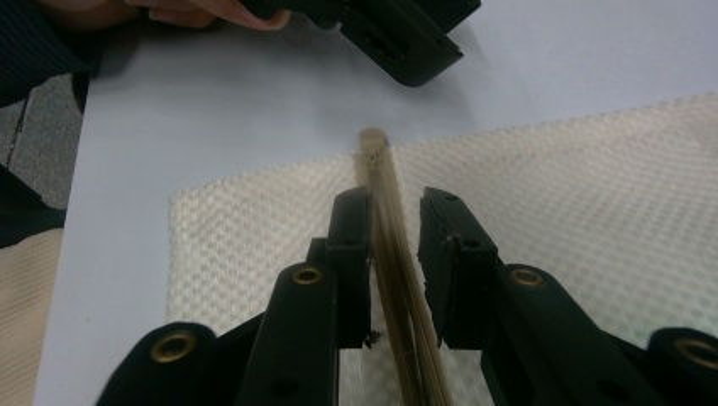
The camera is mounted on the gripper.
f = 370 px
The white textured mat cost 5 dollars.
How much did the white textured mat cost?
5 dollars
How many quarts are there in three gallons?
12 quarts
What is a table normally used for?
It is used to hold things up on a flat surface for work or meals.
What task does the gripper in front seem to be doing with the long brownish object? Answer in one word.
Grasping
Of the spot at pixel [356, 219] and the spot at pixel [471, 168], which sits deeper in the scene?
the spot at pixel [471, 168]
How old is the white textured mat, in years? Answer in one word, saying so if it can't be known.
Unknown
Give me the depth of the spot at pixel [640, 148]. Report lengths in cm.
15.3 cm
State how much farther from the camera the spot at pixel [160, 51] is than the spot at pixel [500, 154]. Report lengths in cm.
3.9 cm
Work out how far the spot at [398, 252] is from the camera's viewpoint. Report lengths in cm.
11.6 cm
